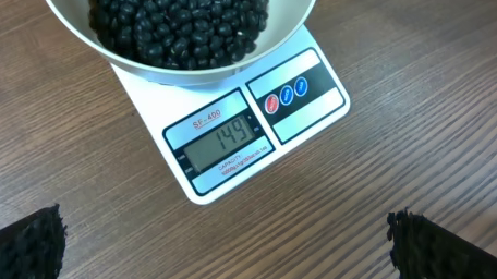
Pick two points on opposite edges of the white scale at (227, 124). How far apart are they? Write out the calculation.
True size ≈ 15.0 cm
Edge pixels: (155, 138), (316, 42)
Size in the image = √((316 - 155)² + (138 - 42)²) = 187 px
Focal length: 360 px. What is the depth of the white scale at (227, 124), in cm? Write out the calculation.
Distance from the camera = focal length × true size / size in the image = 360 × 15.0 / 187 = 28.9 cm
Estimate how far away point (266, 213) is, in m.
0.271
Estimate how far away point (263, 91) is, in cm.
27.5
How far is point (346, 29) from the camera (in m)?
0.329
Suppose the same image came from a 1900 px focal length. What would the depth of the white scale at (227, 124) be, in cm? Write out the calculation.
Distance from the camera = focal length × true size / size in the image = 1900 × 15.0 / 187 = 152.4 cm
